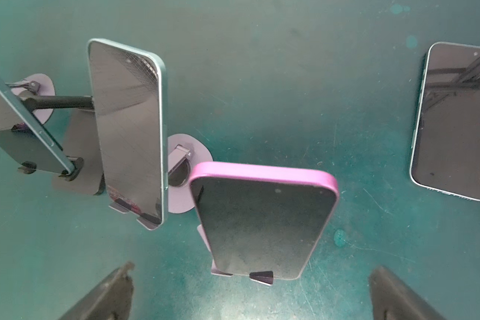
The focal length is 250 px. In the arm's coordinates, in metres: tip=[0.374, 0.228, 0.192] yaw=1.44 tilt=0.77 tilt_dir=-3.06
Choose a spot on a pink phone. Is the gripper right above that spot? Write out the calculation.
Pink phone: pixel (262, 224)
Going straight down, the gripper lands at: (271, 253)
Offset right in the image ≈ -0.001 m
Offset up in the image ≈ 0.018 m
Image right, in the arm's axes = (cos(yaw), sin(yaw)) = (cos(1.44), sin(1.44)) = (0.130, 0.991)
Image up, in the arm's axes = (-sin(yaw), cos(yaw)) = (-0.991, 0.130)
Move = offset right × image right + offset up × image up = -0.001 × (0.130, 0.991) + 0.018 × (-0.991, 0.130) = (-0.018, 0.001) m
New position = tip + move = (0.374, 0.228) + (-0.018, 0.001) = (0.356, 0.229) m
Distance to move = √((-0.018)² + 0.001²) = 0.018 m
Lined up (within 0.02 m)? 0.018 < 0.02, so yes
